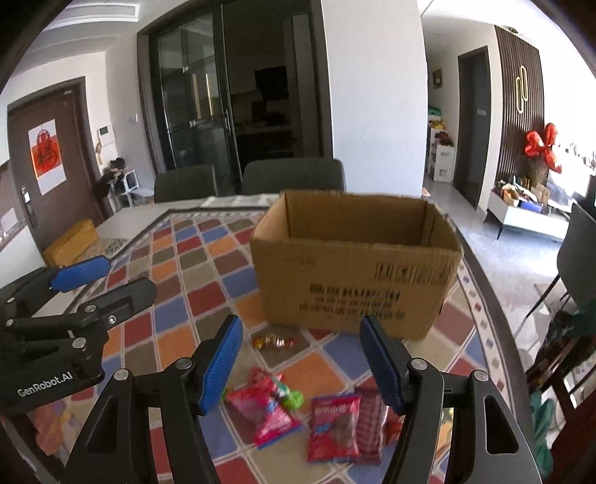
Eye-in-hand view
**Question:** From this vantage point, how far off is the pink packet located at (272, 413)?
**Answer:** Maybe 19.8 centimeters.

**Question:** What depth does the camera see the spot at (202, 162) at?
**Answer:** That's 168.1 centimeters.

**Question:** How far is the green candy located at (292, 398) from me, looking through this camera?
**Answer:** Its depth is about 21.5 centimeters.

